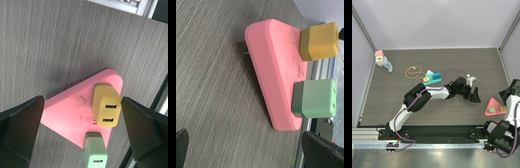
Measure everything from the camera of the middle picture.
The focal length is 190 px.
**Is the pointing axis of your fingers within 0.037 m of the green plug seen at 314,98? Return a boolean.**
False

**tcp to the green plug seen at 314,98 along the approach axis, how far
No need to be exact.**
0.07 m.

